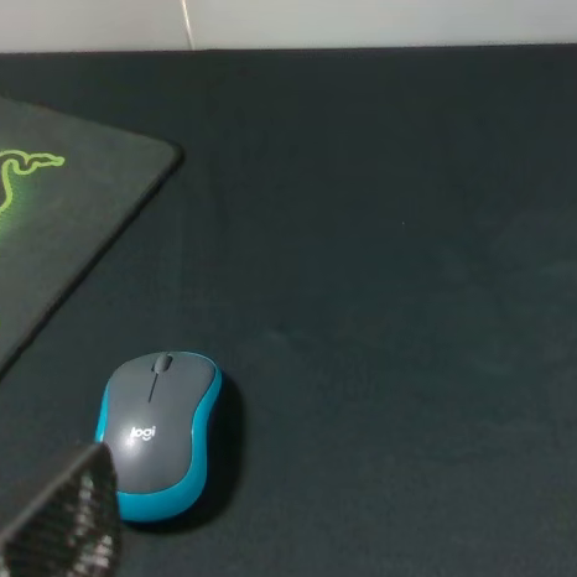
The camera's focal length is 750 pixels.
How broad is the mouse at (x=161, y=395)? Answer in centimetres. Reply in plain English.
5.3 cm or so.
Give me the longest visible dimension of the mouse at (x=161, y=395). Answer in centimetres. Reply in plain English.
Somewhere around 8.7 cm.
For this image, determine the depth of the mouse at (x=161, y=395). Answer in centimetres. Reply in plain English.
Roughly 37.8 cm.
